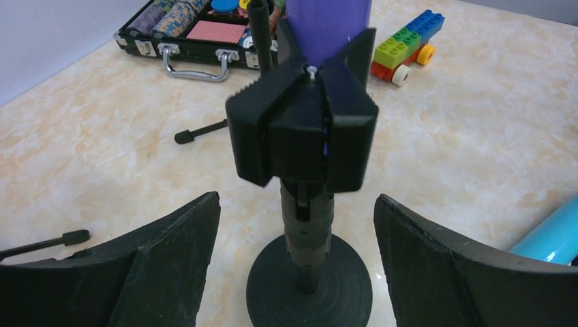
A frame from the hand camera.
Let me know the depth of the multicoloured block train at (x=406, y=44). 39.1 centimetres
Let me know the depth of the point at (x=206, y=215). 12.8 centimetres
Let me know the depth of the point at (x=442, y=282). 7.8 centimetres
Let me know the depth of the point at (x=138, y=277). 7.4 centimetres
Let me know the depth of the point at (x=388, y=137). 36.1 centimetres
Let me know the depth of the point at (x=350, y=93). 7.7 centimetres
